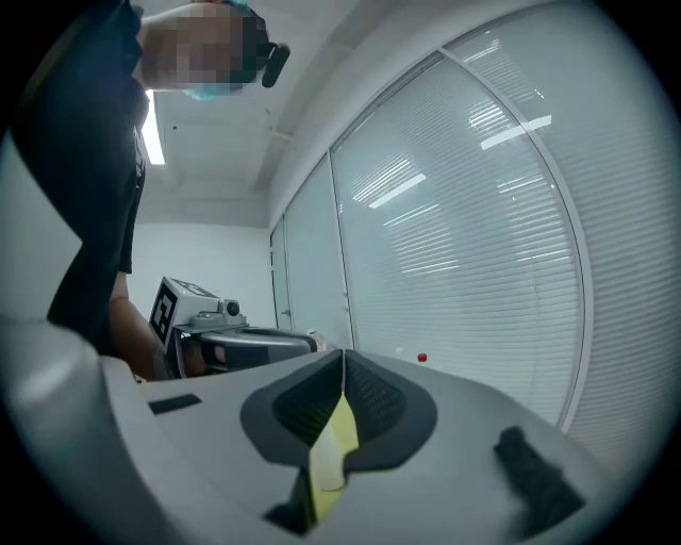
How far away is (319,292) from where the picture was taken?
133.2 cm

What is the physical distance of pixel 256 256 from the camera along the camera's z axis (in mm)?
2664

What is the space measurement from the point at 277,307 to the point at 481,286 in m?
2.639

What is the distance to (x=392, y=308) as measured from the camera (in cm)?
78.9

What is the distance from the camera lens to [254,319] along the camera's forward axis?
2491mm

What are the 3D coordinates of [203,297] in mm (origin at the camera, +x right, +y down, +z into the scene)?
(-160, 28, 150)

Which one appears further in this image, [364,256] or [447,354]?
[364,256]

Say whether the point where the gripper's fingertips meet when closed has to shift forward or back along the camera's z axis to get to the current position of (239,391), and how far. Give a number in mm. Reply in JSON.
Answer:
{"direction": "back", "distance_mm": 53}

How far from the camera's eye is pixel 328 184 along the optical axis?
1.216 meters

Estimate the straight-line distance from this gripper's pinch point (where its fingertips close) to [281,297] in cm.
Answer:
238.7

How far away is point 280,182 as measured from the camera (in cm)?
226.2

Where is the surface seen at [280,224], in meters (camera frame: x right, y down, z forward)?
(-0.925, -0.734, 2.254)

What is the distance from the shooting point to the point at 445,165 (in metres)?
0.533

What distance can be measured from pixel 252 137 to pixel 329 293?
2.500m

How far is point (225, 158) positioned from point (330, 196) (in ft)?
7.571

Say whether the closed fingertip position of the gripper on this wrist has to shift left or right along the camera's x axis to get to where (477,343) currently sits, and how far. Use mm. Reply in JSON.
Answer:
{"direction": "right", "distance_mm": 514}

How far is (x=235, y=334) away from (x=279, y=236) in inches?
95.37

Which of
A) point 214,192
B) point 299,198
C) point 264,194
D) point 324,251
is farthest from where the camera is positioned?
point 264,194

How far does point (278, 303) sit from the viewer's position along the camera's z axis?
2451 mm

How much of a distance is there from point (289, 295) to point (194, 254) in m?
1.855

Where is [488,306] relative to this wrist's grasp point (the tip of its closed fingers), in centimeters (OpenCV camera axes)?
(52.7, 6.4, 34.0)

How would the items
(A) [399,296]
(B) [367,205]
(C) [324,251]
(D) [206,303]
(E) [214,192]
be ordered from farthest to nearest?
(E) [214,192] > (C) [324,251] > (B) [367,205] > (A) [399,296] > (D) [206,303]

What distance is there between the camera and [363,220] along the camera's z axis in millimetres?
934

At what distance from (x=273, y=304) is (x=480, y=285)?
2.872 metres

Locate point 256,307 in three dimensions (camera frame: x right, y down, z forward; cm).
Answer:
(-147.1, 58.7, 254.6)

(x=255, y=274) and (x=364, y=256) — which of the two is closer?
(x=364, y=256)

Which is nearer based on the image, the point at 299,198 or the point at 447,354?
the point at 447,354
